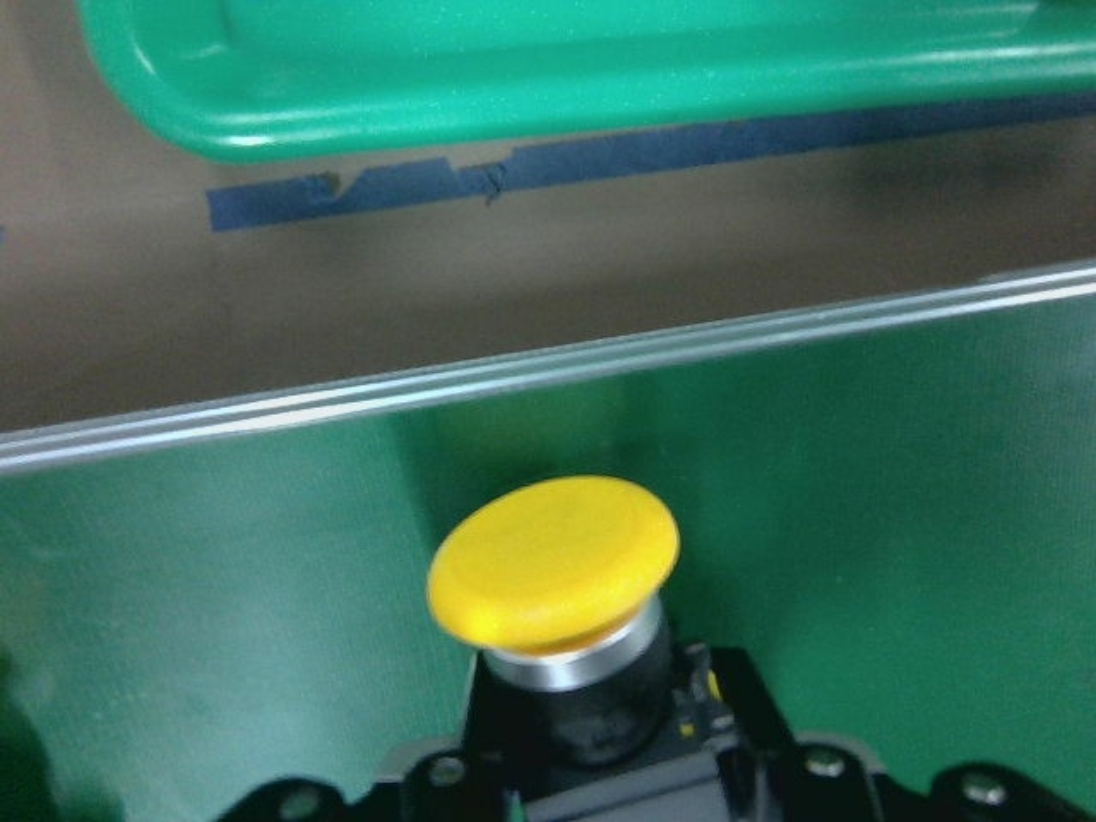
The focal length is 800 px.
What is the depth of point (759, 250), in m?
0.203
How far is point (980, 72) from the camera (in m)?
0.169
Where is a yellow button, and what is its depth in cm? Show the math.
Position in the image: (557, 560)
Edges: (429, 591), (677, 541)
Size in the image = sqrt((677 - 429)^2 + (591 - 541)^2) = 253 px
Real size: about 4.2 cm
Depth = focal length * real size / size in the image = 800 * 4.2 / 253 = 13.3 cm
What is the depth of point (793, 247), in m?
0.204
